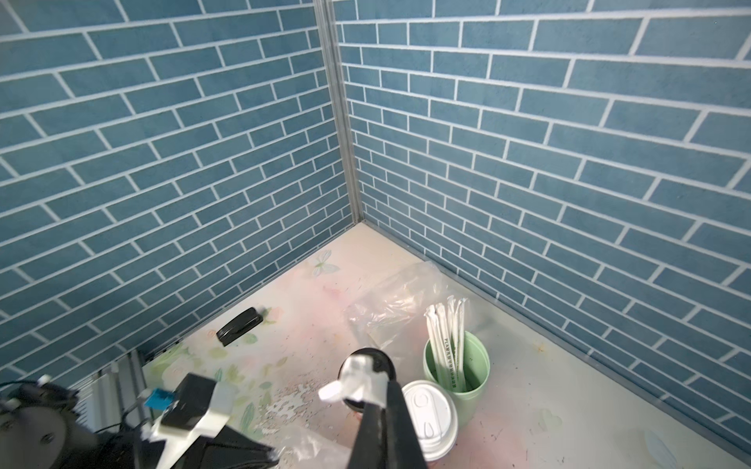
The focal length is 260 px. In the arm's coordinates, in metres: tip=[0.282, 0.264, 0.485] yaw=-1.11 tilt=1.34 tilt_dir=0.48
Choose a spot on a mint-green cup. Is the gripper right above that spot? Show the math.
Mint-green cup: pixel (465, 399)
Spot straight below the gripper: below the picture
Gap right in the picture ≈ 0.109 m
Gap up in the picture ≈ 0.127 m
Picture right, in the arm's axes = (cos(yaw), sin(yaw)) = (cos(-1.11), sin(-1.11)) = (0.445, -0.896)
Picture up, in the arm's axes = (-sin(yaw), cos(yaw)) = (0.896, 0.445)
Move = gap right * picture right + gap up * picture up = 0.109 * (0.445, -0.896) + 0.127 * (0.896, 0.445) = (0.162, -0.041) m
New position = tip + move = (0.282, 0.264) + (0.162, -0.041) = (0.444, 0.223) m
Length of the move = sqrt(0.162^2 + (-0.041)^2) = 0.167 m
Lined up (within 0.02 m)? 0.167 >= 0.02, so no
